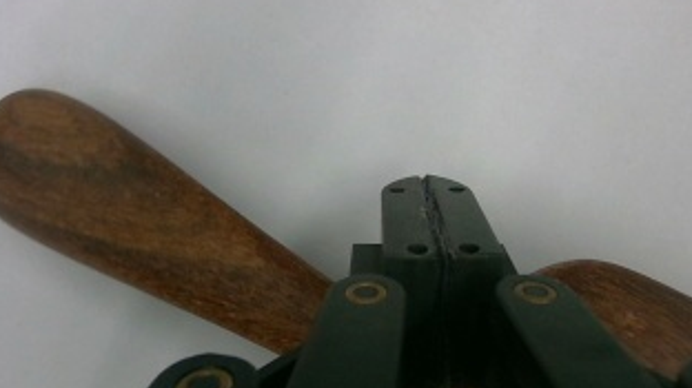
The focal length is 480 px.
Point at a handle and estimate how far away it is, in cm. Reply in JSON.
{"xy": [65, 176], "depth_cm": 9.3}
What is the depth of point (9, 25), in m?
0.111
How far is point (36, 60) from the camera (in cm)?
11.2
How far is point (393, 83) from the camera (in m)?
0.120
